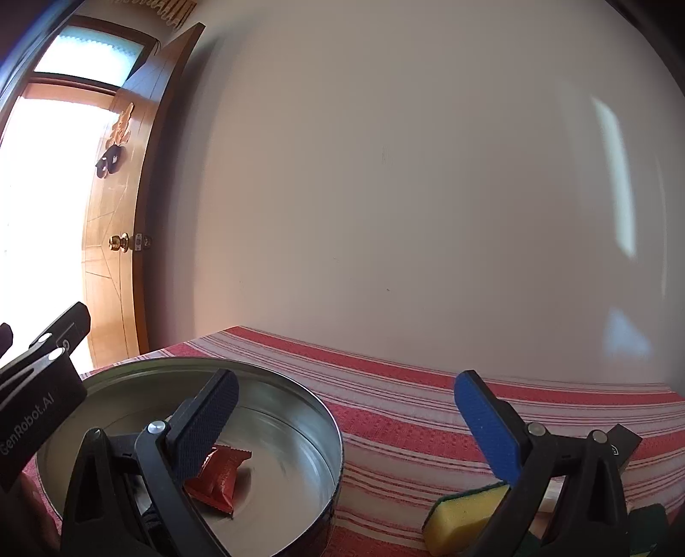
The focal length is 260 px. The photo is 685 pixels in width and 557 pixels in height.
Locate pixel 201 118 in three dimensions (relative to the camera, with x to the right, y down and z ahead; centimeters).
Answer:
(-48.0, -59.2, 64.3)

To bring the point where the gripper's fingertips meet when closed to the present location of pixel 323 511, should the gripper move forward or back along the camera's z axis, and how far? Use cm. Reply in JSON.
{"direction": "back", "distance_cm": 2.7}

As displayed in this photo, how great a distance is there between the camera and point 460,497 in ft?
0.380

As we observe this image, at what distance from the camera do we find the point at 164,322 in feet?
2.596

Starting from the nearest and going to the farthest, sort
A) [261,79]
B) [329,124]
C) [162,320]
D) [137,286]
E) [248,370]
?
[248,370] < [329,124] < [261,79] < [137,286] < [162,320]

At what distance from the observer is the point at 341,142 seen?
0.491 metres

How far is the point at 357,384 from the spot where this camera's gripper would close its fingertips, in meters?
0.287

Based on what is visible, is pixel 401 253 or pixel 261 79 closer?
pixel 401 253

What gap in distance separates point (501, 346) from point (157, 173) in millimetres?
1156

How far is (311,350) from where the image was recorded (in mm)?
528

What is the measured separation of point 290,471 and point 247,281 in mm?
499

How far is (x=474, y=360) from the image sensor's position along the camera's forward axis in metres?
0.447

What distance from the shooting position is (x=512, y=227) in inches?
15.49

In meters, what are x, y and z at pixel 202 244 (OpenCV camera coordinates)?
(-0.409, -0.146, 0.670)

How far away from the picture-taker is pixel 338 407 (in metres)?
0.327

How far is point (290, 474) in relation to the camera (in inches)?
7.72

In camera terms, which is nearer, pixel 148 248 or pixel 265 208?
pixel 265 208

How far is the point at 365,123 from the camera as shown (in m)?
0.466

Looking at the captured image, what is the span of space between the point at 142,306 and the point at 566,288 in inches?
44.27

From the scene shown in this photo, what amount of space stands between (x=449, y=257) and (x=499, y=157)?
8.78 inches

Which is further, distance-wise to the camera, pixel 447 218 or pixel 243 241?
pixel 243 241

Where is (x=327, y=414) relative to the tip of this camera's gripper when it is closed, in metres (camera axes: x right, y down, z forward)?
(-0.016, 0.065, 0.080)

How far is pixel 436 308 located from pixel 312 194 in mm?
341

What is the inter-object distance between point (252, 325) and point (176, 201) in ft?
1.681

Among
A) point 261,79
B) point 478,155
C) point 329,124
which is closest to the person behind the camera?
point 478,155

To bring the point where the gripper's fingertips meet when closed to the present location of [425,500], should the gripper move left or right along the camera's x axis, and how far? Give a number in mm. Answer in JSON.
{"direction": "right", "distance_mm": 69}

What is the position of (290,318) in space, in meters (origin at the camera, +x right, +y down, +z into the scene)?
(-0.123, 0.055, 0.585)
